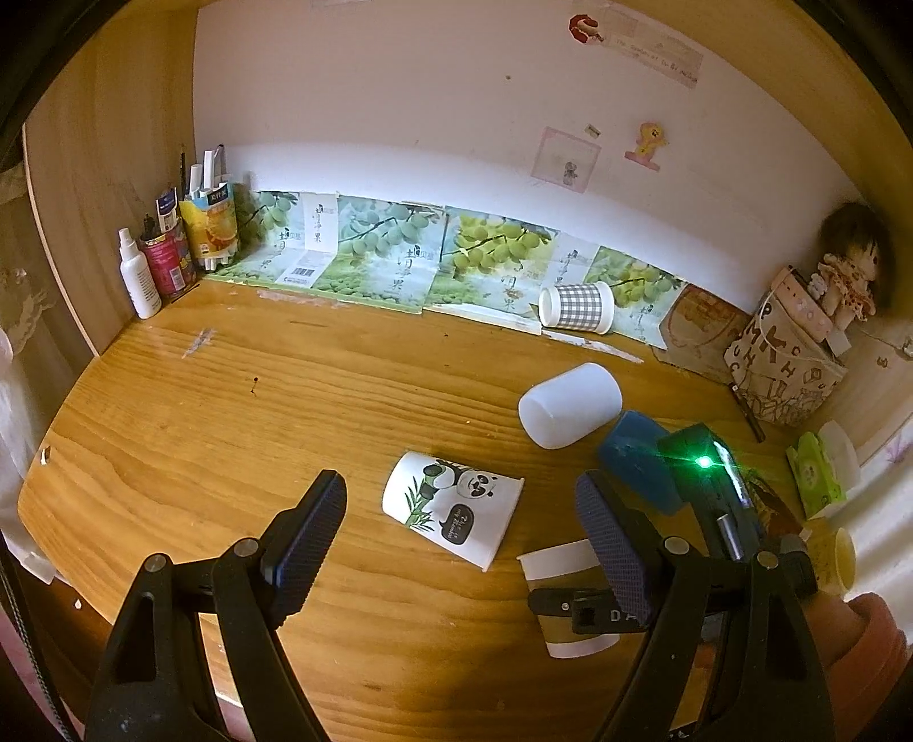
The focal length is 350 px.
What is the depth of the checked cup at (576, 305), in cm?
43.8
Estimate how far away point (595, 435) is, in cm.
34.0
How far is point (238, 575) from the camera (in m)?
0.06
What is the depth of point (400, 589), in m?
0.22
